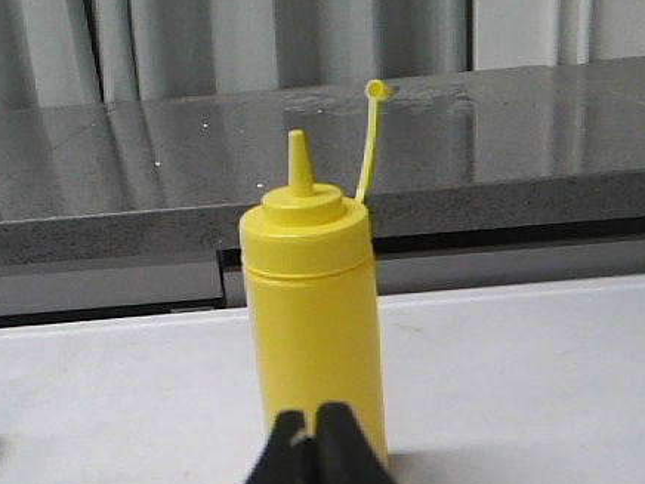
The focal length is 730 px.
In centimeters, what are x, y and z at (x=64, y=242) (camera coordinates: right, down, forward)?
(-21.6, 0.0, 60.8)

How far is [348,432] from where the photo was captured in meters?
0.101

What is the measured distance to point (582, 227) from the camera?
0.637 metres

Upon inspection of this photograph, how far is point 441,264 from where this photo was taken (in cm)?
63.6

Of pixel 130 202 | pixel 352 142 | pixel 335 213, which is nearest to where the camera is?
pixel 335 213

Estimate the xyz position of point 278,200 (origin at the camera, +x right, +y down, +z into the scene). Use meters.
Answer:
(-0.020, -0.019, 0.330)

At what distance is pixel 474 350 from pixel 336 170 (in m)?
0.226

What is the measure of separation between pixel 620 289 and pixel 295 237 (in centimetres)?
39.6

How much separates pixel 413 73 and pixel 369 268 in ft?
3.117

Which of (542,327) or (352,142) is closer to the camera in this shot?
(542,327)

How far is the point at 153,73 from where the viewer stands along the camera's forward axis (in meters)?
1.178

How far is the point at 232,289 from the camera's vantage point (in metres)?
0.646

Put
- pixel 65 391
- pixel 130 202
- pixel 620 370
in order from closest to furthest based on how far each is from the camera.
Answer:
pixel 620 370, pixel 65 391, pixel 130 202

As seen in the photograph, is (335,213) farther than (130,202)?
No

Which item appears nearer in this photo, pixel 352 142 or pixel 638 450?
pixel 638 450

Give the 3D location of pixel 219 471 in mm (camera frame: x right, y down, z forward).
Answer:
(-62, 138, 434)

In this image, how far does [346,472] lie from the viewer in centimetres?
9.0

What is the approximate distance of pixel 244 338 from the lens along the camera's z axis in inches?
23.19

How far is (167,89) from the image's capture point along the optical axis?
1.199 metres

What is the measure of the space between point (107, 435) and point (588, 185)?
16.32 inches

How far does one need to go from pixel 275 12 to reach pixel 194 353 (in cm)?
73.9

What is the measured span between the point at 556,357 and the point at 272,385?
25.4 cm

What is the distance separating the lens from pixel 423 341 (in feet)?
1.826
